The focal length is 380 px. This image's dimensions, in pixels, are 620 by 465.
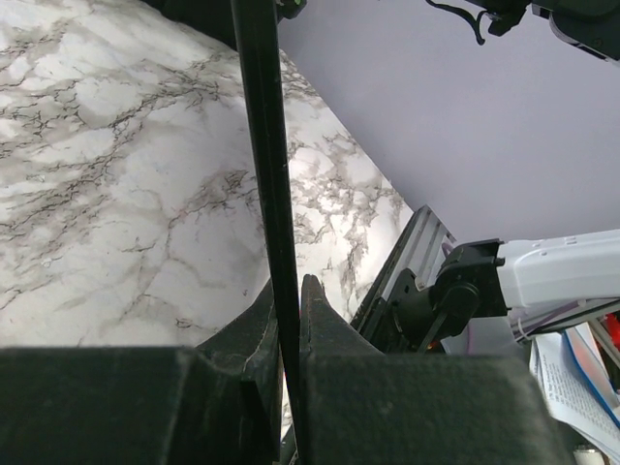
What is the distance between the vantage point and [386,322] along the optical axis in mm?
456

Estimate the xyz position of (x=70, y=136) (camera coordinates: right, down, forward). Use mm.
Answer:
(-201, -84, 311)

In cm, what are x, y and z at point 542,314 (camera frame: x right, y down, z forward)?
(40.2, 13.5, 65.8)

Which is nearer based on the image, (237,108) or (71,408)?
(71,408)

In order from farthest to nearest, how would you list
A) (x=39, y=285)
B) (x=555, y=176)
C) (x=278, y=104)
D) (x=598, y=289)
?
(x=555, y=176) > (x=598, y=289) > (x=39, y=285) > (x=278, y=104)

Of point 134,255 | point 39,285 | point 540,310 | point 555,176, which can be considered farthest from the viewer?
point 540,310

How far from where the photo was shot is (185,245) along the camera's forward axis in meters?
0.334

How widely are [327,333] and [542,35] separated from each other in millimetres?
628

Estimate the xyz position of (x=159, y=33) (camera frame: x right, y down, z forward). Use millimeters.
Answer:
(-186, -247, 455)

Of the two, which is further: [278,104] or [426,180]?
[426,180]

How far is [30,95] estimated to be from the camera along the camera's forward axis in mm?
305

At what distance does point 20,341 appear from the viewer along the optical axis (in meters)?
0.224

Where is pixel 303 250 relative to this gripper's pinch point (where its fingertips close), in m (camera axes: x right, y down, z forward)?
(-0.004, -0.004, 0.288)

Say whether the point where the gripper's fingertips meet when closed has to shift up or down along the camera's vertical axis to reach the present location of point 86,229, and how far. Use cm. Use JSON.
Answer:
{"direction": "up", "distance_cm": 2.5}

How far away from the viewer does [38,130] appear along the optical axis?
29.5 centimetres

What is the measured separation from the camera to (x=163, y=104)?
1.313 ft

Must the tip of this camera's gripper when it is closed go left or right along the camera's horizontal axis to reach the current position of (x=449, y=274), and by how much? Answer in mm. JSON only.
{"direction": "right", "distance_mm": 150}

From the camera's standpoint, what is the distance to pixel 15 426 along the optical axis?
0.032 m

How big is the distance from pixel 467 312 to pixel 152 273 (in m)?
0.306

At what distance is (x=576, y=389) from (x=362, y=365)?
0.823 metres

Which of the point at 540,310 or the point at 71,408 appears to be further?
the point at 540,310

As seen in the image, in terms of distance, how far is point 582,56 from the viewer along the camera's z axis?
1.711ft

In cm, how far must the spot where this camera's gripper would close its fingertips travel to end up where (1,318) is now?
19.6

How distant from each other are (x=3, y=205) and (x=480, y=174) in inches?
25.26

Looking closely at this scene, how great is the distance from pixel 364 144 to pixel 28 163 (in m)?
0.542

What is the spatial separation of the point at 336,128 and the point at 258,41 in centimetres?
61.5

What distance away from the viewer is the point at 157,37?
0.449m
